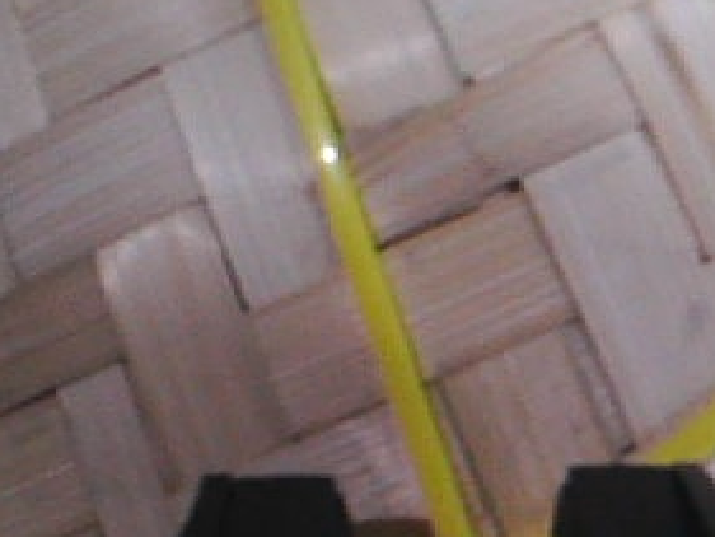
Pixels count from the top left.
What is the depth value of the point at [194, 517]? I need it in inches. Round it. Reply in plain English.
The point at [194, 517] is at a depth of 4 inches.

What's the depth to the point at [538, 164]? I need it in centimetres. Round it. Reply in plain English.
Looking through the camera, the point at [538, 164] is about 14 centimetres away.

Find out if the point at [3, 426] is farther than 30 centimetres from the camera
nope

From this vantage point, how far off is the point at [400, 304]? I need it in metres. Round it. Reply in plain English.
Relative to the camera, the point at [400, 304] sits at a depth of 0.14 metres.

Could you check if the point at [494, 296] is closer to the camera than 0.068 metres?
nope

